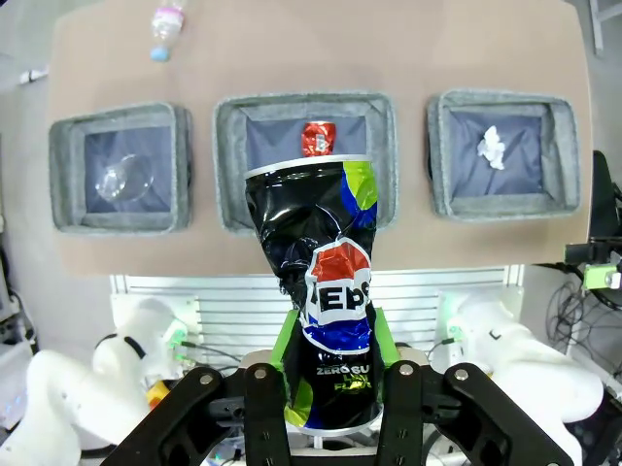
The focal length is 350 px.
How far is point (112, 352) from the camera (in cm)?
58.3
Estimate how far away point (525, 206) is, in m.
0.596
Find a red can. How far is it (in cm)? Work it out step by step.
Position in the image: (318, 133)
Endpoints: (302, 139), (334, 139)
Size in pixels = 334 - 302 = 32 px
Physical size ≈ 5.3 cm
Distance from the camera = focal length × physical size / size in pixels = 350 × 5.3 / 32 = 58.0 cm
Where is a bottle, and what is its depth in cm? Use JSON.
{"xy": [167, 23], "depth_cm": 50.7}
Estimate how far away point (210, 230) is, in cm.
63.1
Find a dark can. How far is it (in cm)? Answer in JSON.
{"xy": [312, 206], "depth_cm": 11.9}
